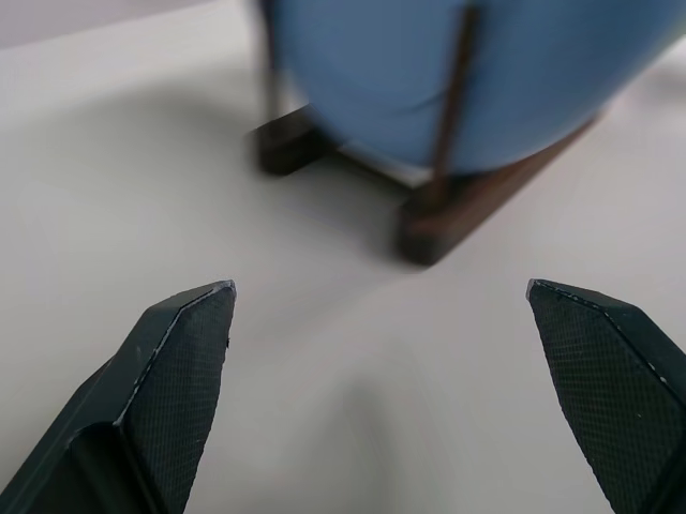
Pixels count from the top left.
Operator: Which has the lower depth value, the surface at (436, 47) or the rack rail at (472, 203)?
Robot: surface at (436, 47)
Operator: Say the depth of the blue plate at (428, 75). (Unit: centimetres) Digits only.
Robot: 14.6
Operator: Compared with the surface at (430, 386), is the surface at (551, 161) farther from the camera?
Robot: Yep
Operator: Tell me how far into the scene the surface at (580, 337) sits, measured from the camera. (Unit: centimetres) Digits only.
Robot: 8.1
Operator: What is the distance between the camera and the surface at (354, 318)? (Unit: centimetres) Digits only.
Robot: 15.7
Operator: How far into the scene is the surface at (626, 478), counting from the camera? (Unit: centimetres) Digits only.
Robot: 6.8
